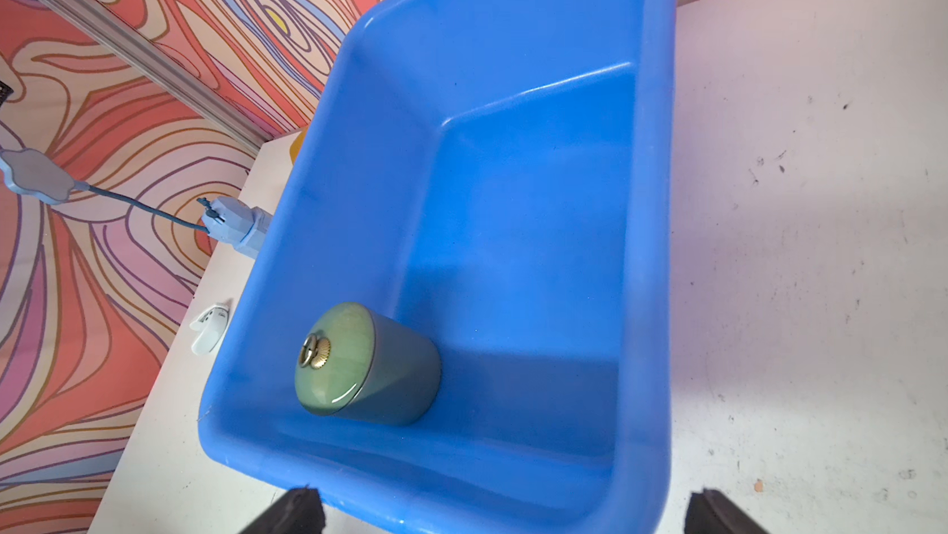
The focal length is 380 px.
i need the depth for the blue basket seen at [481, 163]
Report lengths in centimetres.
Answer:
Roughly 41.5 centimetres from the viewpoint.
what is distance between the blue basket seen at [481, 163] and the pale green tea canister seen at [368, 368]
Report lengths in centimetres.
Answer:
They're about 24.5 centimetres apart.
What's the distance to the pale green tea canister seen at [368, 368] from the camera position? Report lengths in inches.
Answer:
10.4 inches or so.
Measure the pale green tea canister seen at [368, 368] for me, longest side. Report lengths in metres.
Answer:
It's about 0.108 metres long.
